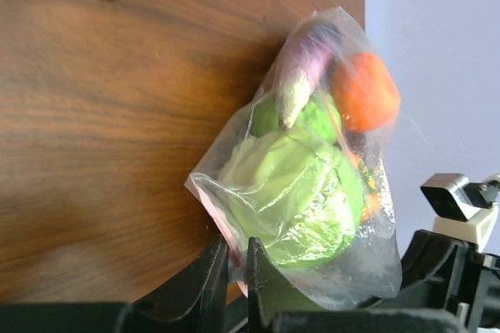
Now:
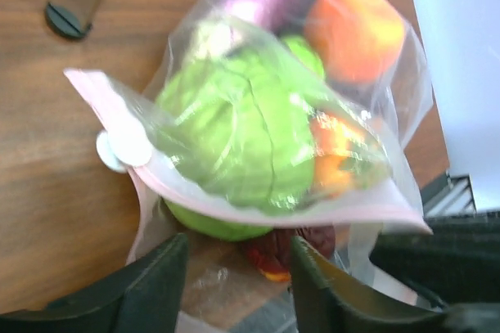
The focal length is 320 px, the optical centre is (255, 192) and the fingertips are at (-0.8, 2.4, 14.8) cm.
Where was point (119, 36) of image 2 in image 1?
[148, 8]
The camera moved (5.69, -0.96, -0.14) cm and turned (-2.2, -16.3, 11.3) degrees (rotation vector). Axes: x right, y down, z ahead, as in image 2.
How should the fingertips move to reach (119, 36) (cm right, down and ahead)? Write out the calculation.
Same point in image 1: (148, 8)
Lens distortion: small
With the camera's turn undone = (148, 8) rotated by (2.2, 16.3, -11.3) degrees = (208, 19)
Parallax in x = 208 - 119 = 89 px
Pixels from centre = 208 - 255 = -47 px
Depth = (focal length * move right - pixels from centre * move ahead) / parallax = (320 * 5.69 - (-47) * (-0.14)) / 89 = (1820.8 - 6.58) / 89 = 1814.22 / 89 = 20.4 cm
Right of the camera ~ -8.8 cm
Down from the camera ~ -10.0 cm
From the fingertips = (right, down, depth) - fingertips = (-8.8, -10.0, 20.4) - (-0.8, 2.4, 14.8) = (-8.0, -12.4, 5.6) cm
Is that point where the fingertips would close? no
